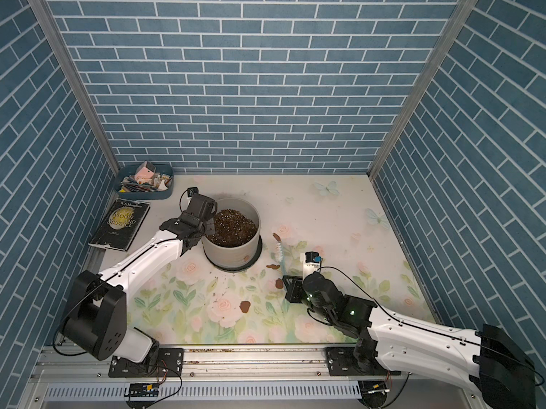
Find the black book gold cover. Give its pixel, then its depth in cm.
(116, 231), 101.2 cm
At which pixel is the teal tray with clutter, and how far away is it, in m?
(144, 181), 1.129 m
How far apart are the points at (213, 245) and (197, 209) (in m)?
0.184
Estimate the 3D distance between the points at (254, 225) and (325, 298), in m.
0.379
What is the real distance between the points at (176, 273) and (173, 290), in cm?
5.8
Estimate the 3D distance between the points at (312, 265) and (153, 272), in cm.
43.3
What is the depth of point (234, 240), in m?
0.901
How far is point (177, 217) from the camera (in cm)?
67.8
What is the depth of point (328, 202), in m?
1.163
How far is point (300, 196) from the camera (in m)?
1.148
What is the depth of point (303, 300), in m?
0.710
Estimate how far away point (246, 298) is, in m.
0.873
